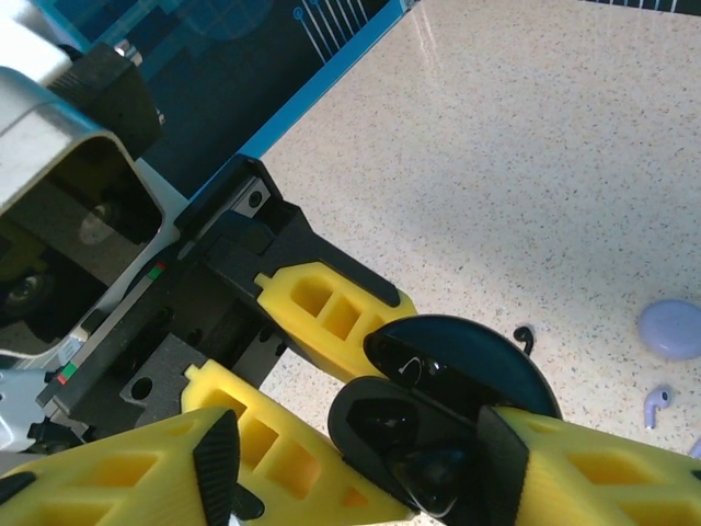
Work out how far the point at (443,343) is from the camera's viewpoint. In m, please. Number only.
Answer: 0.101
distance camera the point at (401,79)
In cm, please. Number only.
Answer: 64.4
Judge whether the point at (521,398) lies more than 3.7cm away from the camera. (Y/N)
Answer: Y.
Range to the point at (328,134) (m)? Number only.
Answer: 0.649
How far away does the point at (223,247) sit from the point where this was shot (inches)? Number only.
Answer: 5.0
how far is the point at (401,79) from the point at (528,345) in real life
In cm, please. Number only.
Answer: 44.6
